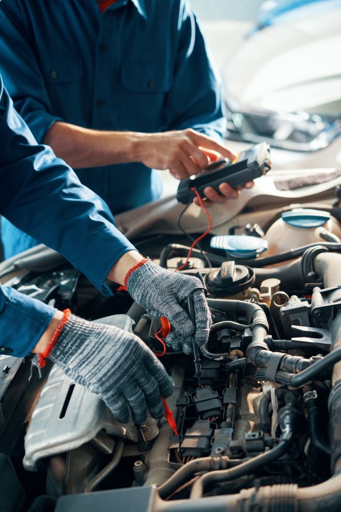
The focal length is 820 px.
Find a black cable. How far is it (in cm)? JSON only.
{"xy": [189, 235], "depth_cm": 166.5}
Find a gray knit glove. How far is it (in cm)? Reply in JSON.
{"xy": [113, 368], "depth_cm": 116.9}
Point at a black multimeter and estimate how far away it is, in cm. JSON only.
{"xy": [227, 172], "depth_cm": 159.5}
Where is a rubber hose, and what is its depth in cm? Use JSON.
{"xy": [238, 470], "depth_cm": 105.5}
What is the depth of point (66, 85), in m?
1.846
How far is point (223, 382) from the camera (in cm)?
126.7
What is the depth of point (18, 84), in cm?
176.9
